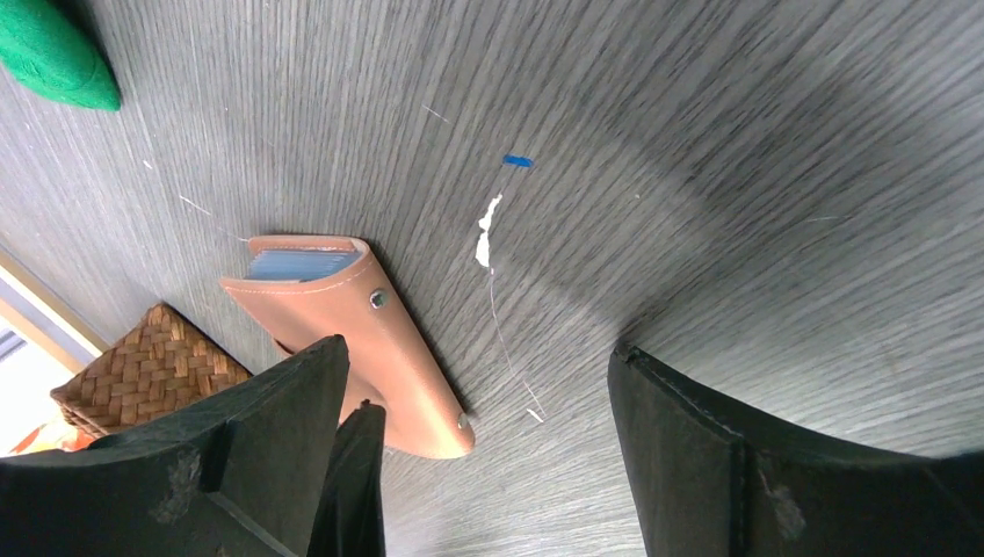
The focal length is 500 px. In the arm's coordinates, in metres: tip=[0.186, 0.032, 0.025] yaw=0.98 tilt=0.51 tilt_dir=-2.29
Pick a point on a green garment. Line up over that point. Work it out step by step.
Green garment: pixel (49, 55)
Where the gripper would land: (504, 305)
Error right in the image ≈ -0.149 m
Error up in the image ≈ 0.058 m
Image right, in the arm's axes = (cos(yaw), sin(yaw)) = (cos(0.98), sin(0.98)) = (0.557, 0.830)
Image up, in the arm's axes = (-sin(yaw), cos(yaw)) = (-0.830, 0.557)
Move = error right × image right + error up × image up = -0.149 × (0.557, 0.830) + 0.058 × (-0.830, 0.557) = (-0.131, -0.091) m
Target = tip + move = (0.186, 0.032) + (-0.131, -0.091) = (0.055, -0.059) m
Distance to move = √((-0.131)² + (-0.091)²) = 0.160 m
Lined up before the move (within 0.02 m)? 0.160 ≥ 0.02, so no
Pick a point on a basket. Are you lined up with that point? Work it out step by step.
Basket: pixel (165, 366)
Where the gripper would land: (504, 305)
Error right in the image ≈ -0.223 m
Error up in the image ≈ -0.150 m
Image right, in the arm's axes = (cos(yaw), sin(yaw)) = (cos(0.98), sin(0.98)) = (0.557, 0.830)
Image up, in the arm's axes = (-sin(yaw), cos(yaw)) = (-0.830, 0.557)
Move = error right × image right + error up × image up = -0.223 × (0.557, 0.830) + (-0.150) × (-0.830, 0.557) = (0.000, -0.269) m
Target = tip + move = (0.186, 0.032) + (0.000, -0.269) = (0.186, -0.237) m
Distance to move = √(0.000² + (-0.269)²) = 0.269 m
Lined up (within 0.02 m)? 0.269 ≥ 0.02, so no
